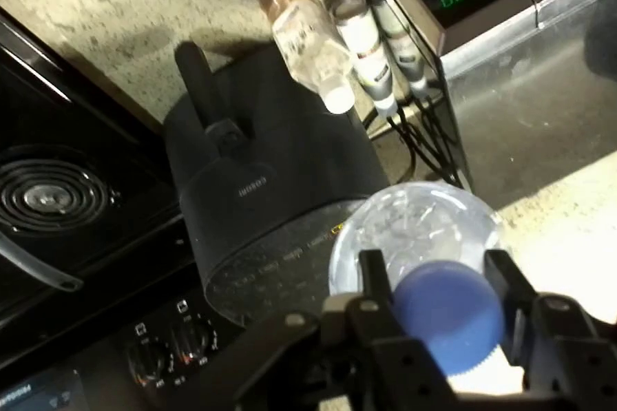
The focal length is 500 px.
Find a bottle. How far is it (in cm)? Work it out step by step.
Location: (317, 57)
Opposite edges: (284, 59), (336, 33)
Apparent size = sqrt((336 - 284)^2 + (59 - 33)^2) = 58 px
True size: about 6.2 cm
Distance from the camera = focal length * true size / apparent size = 500 * 6.2 / 58 = 53.4 cm
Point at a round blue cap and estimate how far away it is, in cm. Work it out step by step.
Location: (448, 306)
Opposite edges: (413, 270), (490, 354)
Apparent size = sqrt((490 - 413)^2 + (354 - 270)^2) = 114 px
True size: about 3.1 cm
Distance from the camera = focal length * true size / apparent size = 500 * 3.1 / 114 = 13.6 cm
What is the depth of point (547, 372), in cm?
10.6
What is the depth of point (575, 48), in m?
0.471
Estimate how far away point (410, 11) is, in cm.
45.9
